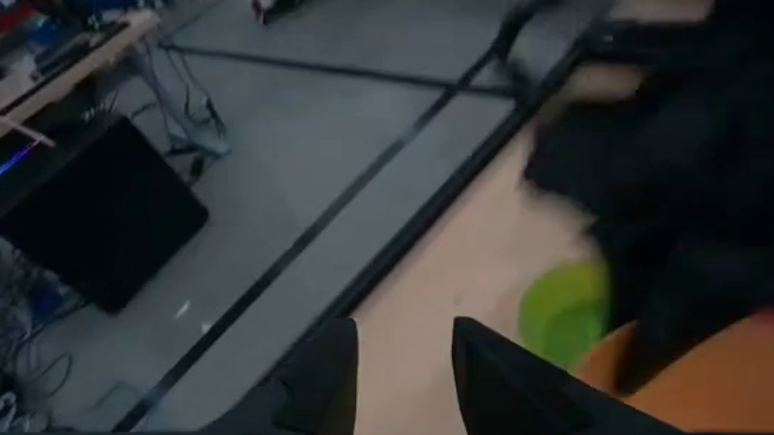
Sideways, where's the lime green bowl seen at (x=566, y=298) compared to the fingertips in cm?

right 17.4

Along the approach axis only, how far from the fingertips to the lime green bowl seen at (x=566, y=298) in cm? Leave out the unit.

29.0

